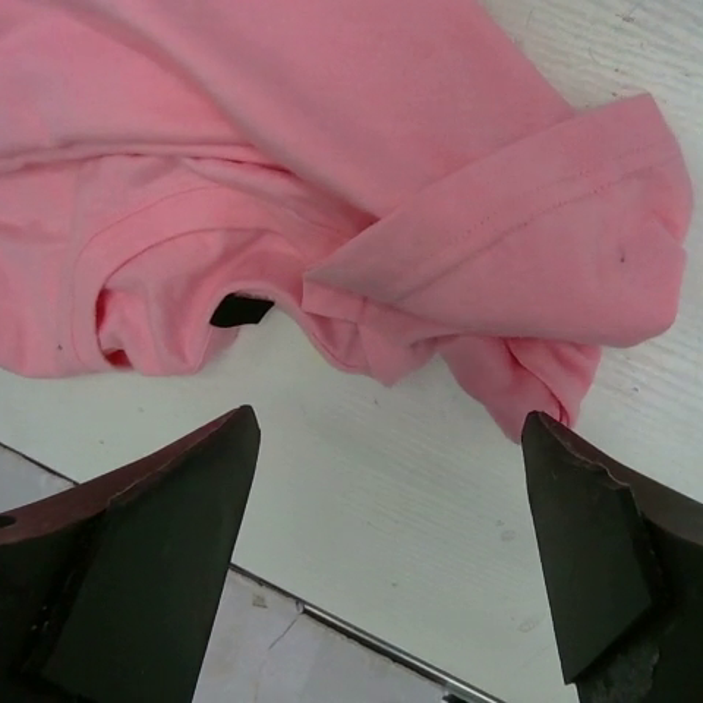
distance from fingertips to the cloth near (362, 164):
79 mm
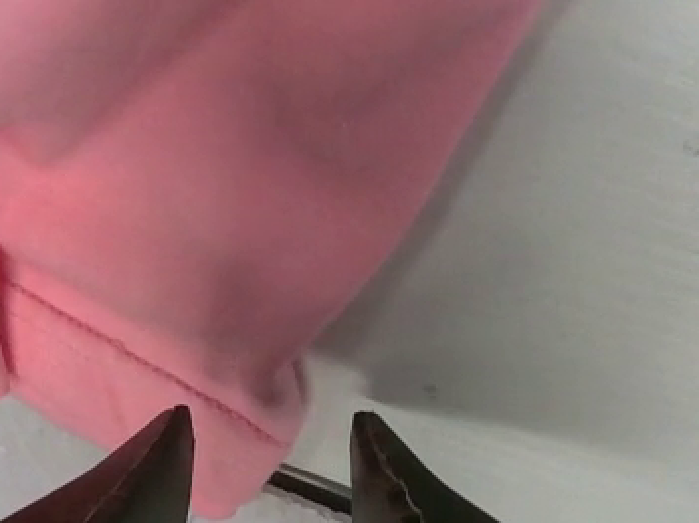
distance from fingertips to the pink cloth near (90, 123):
64 mm
